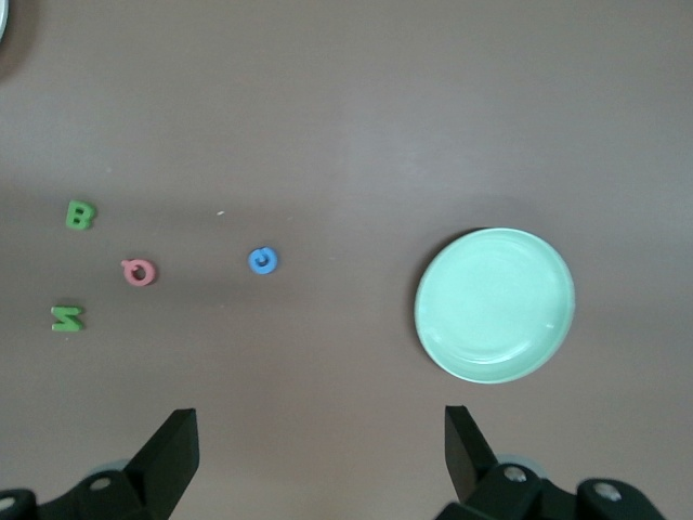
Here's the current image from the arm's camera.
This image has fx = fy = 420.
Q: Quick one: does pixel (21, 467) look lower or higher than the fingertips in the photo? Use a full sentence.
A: Pixel (21, 467) is lower in the photo.
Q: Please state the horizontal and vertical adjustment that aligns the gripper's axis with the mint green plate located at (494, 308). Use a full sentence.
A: To center the mint green plate located at (494, 308) on the tool axis, the gripper moves 0.200 metres right and 0.043 metres down.
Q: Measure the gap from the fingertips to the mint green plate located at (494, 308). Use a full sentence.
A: The distance from the fingertips to the mint green plate is 0.421 metres.
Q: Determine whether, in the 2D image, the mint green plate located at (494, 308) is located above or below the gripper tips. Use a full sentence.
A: In the 2D image, the mint green plate located at (494, 308) is above the gripper tips.
